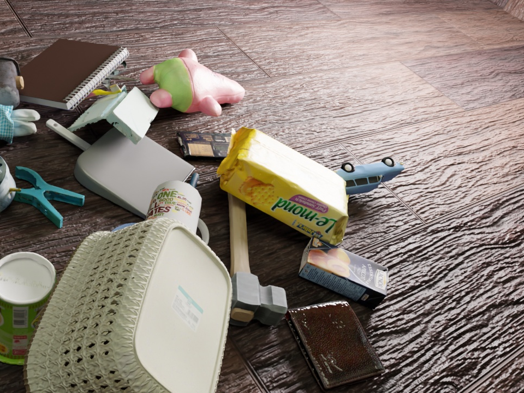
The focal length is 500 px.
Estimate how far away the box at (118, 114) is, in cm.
88.7
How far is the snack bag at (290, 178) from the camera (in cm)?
85.0
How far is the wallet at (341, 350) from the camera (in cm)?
69.3
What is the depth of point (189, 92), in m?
0.974
